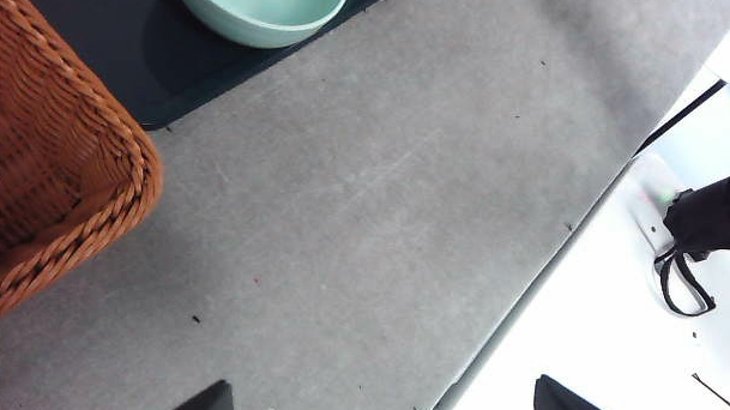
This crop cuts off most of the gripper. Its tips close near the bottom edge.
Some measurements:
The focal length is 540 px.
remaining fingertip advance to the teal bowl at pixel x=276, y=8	32.7 cm.
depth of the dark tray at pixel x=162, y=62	35.3 cm.
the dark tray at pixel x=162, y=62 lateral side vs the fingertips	Left.
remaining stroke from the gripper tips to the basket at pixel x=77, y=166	19.1 cm.
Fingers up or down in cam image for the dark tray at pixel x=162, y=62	Up.
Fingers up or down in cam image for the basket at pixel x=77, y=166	Up.
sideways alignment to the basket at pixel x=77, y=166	Left: 16.8 cm.
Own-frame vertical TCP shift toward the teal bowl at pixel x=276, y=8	Up.
